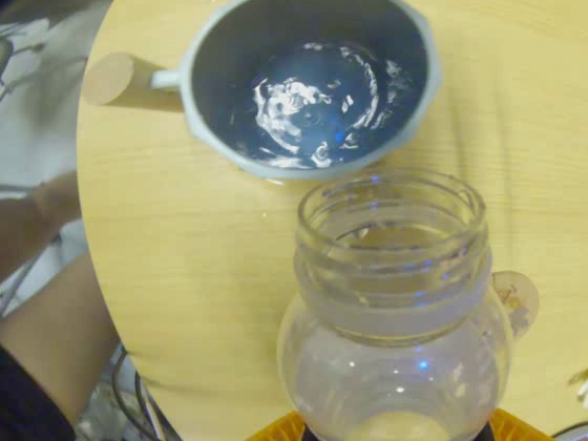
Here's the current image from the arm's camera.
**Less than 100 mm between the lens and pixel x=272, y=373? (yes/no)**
No.

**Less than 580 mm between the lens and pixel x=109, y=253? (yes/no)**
Yes.

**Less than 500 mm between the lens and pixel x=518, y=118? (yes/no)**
Yes.

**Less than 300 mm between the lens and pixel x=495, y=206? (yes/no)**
Yes.

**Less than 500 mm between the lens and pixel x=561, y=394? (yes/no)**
Yes.

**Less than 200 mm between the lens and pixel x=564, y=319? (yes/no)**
No.

